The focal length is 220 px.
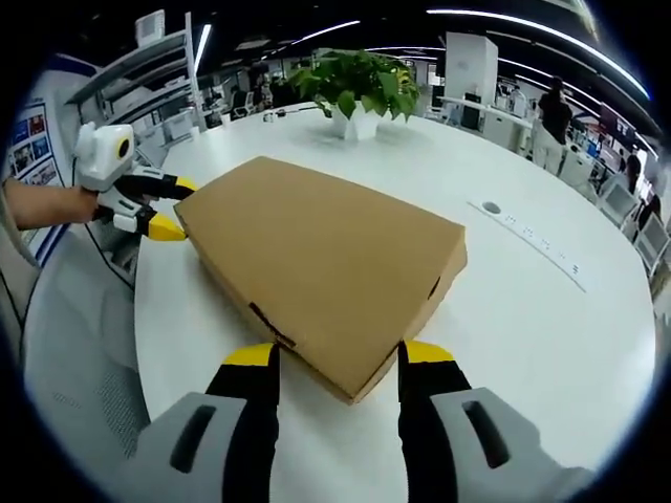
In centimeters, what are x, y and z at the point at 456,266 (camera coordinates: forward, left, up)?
(15.8, -9.6, -1.5)

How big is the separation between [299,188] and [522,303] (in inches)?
11.75

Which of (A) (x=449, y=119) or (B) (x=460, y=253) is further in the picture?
(A) (x=449, y=119)

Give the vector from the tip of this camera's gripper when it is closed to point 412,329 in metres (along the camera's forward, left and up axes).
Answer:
(-0.013, -0.032, 0.009)

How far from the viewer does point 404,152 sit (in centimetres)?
52.8

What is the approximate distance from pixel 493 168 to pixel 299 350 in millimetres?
650

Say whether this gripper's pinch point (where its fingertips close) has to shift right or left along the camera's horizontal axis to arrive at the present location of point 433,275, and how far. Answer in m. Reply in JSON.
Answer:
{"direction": "right", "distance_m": 0.050}

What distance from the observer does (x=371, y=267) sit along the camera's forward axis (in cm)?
13.7

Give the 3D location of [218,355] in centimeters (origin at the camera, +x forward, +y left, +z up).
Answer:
(18.4, 12.1, -11.1)

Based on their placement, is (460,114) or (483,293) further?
(460,114)

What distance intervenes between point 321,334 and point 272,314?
3.1 cm

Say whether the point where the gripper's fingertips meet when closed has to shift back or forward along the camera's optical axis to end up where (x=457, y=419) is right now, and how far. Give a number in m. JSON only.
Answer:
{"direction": "back", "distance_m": 0.085}

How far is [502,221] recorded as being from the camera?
30.7cm

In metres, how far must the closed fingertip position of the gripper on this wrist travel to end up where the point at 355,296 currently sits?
0.029

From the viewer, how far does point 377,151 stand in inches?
21.07

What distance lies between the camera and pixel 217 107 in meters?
3.934

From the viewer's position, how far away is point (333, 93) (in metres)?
0.488

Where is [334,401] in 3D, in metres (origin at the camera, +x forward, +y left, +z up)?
(0.154, 0.002, -0.130)

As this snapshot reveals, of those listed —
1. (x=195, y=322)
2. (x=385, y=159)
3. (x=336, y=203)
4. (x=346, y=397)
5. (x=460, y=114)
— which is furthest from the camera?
(x=460, y=114)

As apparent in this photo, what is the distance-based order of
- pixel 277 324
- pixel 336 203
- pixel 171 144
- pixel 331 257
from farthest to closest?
pixel 171 144 → pixel 336 203 → pixel 331 257 → pixel 277 324

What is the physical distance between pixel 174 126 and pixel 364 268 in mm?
2342

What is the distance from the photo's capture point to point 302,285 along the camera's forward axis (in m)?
0.131

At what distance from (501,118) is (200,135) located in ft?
10.325

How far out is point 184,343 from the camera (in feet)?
0.624

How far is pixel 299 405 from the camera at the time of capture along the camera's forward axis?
15.2 centimetres

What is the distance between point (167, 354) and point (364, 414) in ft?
0.729

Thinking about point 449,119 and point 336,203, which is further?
point 449,119
